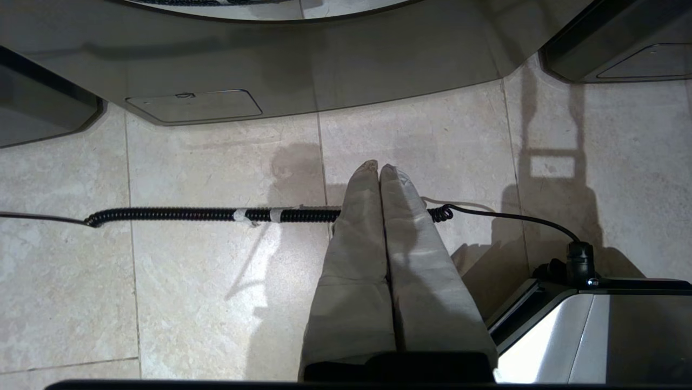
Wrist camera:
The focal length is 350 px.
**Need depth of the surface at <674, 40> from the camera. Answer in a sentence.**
The distance from the camera to the surface at <674, 40> comes out to 18.6 inches.

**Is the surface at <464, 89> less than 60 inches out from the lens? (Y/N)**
Y

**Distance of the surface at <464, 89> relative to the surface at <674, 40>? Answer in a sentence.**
The actual distance between the surface at <674, 40> and the surface at <464, 89> is close to 10.8 inches.

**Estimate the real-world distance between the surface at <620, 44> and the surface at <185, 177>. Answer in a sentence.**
The distance of the surface at <620, 44> from the surface at <185, 177> is about 27.1 inches.

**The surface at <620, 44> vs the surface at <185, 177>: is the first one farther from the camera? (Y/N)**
N

